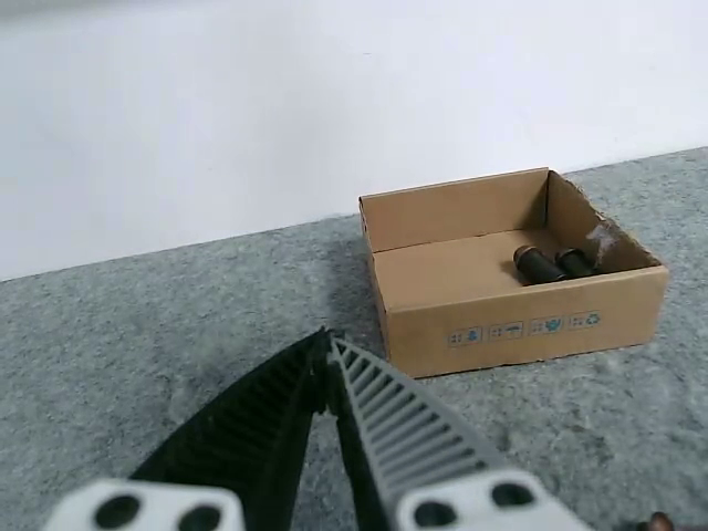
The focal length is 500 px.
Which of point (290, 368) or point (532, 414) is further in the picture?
point (532, 414)

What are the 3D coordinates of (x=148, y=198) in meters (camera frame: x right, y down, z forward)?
(-0.187, -0.061, 0.451)

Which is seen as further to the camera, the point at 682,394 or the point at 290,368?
the point at 682,394

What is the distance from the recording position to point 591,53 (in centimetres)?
43.7

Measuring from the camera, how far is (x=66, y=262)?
18.55 inches

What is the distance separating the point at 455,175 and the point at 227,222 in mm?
222

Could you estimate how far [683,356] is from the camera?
27.5 centimetres

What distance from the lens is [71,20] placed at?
14.80 inches

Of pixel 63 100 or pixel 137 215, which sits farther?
pixel 137 215

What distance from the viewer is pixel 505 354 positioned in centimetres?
28.1

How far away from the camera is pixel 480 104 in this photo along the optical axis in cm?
44.7

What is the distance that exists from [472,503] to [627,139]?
504 mm

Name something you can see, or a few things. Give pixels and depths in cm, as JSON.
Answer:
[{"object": "box", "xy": [498, 321], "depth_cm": 26.7}]

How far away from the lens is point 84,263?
0.473 metres

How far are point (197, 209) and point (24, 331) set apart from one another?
6.60 inches

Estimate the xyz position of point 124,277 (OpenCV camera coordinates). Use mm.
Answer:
(-202, 9, 436)

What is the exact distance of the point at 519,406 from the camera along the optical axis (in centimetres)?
26.3

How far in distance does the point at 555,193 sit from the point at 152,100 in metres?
0.331
